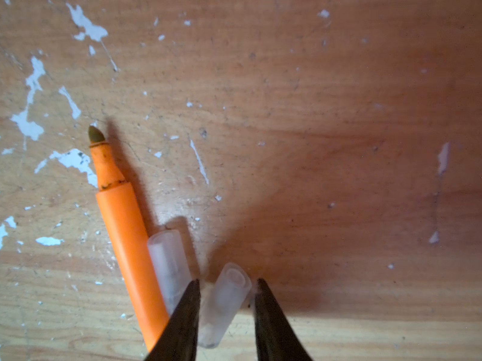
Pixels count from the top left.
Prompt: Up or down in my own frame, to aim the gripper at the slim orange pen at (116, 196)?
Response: up

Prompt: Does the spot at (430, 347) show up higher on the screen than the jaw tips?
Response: no

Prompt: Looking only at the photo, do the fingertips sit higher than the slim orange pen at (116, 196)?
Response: no

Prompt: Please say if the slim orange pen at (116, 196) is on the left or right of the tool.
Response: left

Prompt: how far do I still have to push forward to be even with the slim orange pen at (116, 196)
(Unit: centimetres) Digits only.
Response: 1.5

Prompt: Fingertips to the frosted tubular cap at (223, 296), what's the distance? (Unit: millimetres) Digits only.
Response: 4

